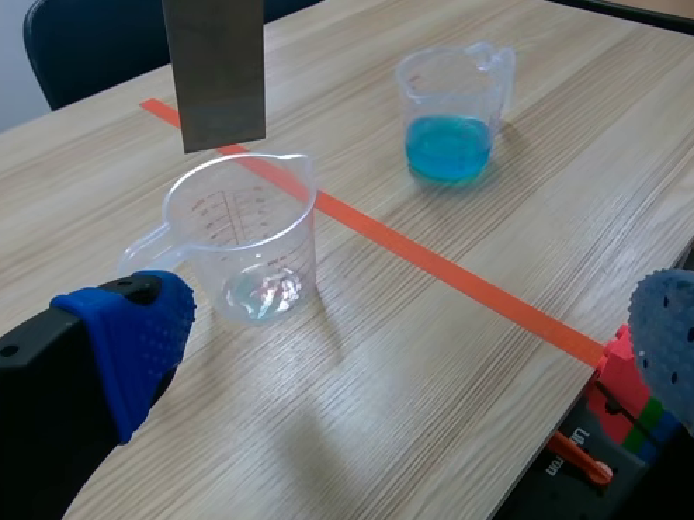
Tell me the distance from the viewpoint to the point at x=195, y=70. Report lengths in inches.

It's about 10.0 in away.

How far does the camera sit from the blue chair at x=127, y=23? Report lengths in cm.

I'd estimate 73.3 cm.

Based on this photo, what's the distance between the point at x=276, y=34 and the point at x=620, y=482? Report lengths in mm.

About 671 mm apart.

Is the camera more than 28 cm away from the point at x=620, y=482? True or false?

True

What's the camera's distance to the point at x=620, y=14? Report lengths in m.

That's 0.747 m.

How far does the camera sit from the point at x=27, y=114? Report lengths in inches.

The camera is 81.2 in from the point at x=27, y=114.

